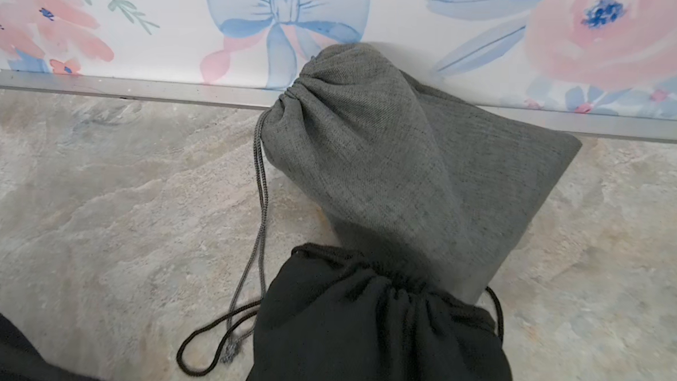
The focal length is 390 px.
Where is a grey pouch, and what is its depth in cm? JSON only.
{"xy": [406, 161], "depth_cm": 23.7}
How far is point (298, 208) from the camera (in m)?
0.330
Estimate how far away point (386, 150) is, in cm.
24.9
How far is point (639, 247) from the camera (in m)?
0.305
